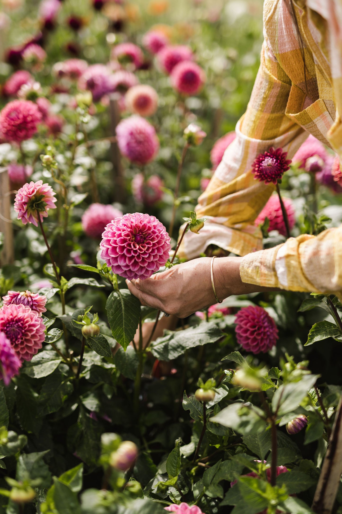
From where the picture was taken, the gold bangle bracelet is about 708 mm away.
The estimated distance from the deep red dahlia seen at (270,165) to the point at (294,134) is 78 mm.
The pink pompon dahlia seen at (135,245) lies at roughly 688 mm from the camera.
The point at (189,306) is at a depth of 726 mm.
The straight-line distance between the green leaf seen at (185,340) and the point at (189,306) is 113 mm.
Measured from the camera, the green leaf seen at (185,340) is 823 mm away.
The gold bangle bracelet seen at (213,279) lies at a distance from the pink pompon dahlia seen at (135,245) of about 107 mm.
